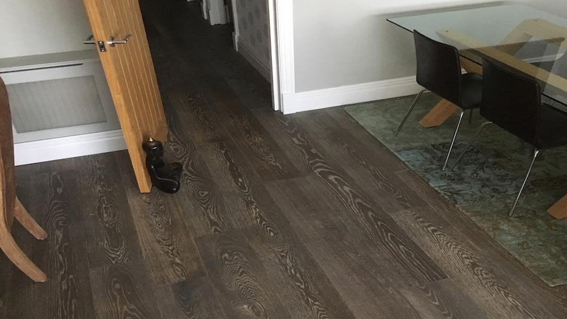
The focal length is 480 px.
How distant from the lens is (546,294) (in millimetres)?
1928

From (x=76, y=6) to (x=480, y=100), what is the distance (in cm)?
232

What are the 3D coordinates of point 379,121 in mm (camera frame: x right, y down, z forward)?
(666, -267, 3325)

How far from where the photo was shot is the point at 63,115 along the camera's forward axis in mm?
2938

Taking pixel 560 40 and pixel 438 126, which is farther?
pixel 438 126

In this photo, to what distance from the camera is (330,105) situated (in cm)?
355

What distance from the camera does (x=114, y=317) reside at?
6.38ft

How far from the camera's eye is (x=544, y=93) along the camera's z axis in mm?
2143

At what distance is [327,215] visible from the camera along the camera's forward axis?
2450 mm

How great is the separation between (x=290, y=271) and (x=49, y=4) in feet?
6.52

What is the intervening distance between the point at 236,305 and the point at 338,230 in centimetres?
65

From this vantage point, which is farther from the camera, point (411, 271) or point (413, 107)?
point (413, 107)

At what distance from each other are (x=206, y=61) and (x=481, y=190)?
9.26ft

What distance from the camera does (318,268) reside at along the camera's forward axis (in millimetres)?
2130

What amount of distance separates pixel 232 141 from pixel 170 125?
52cm

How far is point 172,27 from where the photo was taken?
5.42m

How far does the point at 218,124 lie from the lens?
338cm

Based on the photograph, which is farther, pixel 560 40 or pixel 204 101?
pixel 204 101

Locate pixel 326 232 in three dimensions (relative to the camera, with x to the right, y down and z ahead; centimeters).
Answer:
(21, 36, 233)

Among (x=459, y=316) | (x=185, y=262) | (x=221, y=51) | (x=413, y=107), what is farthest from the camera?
(x=221, y=51)

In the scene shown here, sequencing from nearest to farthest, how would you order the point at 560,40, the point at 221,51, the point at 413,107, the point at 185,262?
the point at 185,262, the point at 560,40, the point at 413,107, the point at 221,51

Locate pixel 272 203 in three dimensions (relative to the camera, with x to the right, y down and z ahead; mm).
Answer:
(-57, 233, 2561)

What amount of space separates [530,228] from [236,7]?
3285 millimetres
